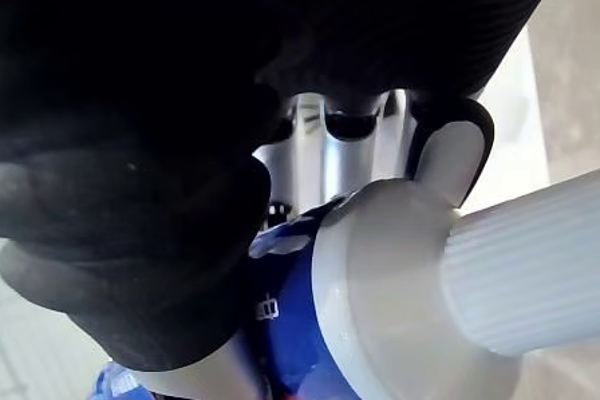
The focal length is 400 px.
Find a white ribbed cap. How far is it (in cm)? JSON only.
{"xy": [583, 258], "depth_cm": 6.1}
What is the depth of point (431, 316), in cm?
7.2
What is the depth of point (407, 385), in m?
0.071
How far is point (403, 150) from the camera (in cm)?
10.7
